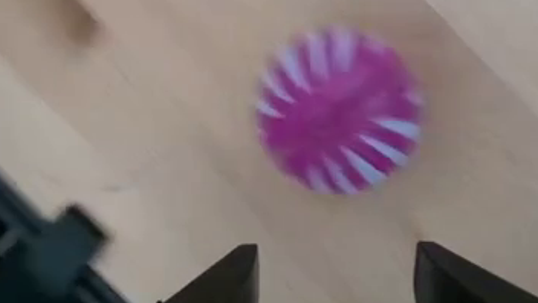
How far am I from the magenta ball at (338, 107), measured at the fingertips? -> It measures 6.0 cm.
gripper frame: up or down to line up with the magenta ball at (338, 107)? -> The gripper should go up.
